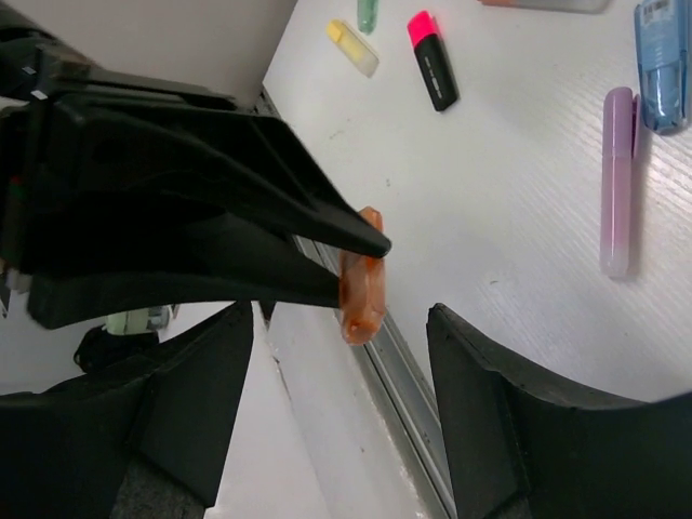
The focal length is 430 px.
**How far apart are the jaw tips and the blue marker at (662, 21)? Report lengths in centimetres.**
Around 26.7 cm.

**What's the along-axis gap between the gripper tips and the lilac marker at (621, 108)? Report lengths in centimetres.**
Around 15.7 cm.

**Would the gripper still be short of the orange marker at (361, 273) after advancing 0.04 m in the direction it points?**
Nope.

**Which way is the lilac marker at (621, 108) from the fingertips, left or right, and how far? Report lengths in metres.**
Right: 0.169 m.

